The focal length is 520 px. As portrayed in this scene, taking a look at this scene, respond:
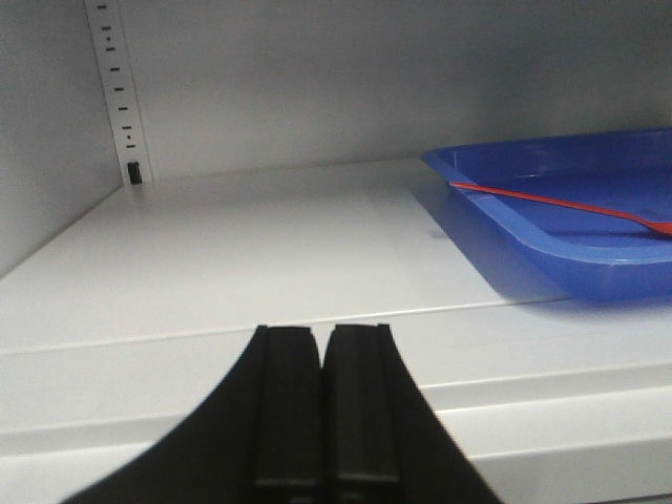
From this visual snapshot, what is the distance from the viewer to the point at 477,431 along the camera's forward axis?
0.563 feet

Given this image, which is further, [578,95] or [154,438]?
[578,95]

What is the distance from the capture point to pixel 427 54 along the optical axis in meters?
0.553

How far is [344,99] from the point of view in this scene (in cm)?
56.1

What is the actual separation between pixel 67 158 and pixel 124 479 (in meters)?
0.424

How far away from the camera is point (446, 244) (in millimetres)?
324

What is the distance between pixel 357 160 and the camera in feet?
1.914

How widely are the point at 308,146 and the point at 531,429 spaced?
0.441 meters

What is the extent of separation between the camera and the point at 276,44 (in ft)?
1.765

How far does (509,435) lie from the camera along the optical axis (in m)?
0.169

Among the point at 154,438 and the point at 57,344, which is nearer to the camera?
the point at 154,438

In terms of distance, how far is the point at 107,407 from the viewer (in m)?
0.191

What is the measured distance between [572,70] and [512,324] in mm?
447

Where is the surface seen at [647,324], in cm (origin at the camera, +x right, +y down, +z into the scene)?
(13.5, 4.0, 21.8)

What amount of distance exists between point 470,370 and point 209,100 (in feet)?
1.434

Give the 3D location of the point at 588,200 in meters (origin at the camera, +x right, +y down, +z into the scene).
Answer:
(0.188, -0.020, 0.372)

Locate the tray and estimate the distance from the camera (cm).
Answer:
(546,247), 23.1 cm

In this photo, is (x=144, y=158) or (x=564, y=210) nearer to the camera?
(x=564, y=210)
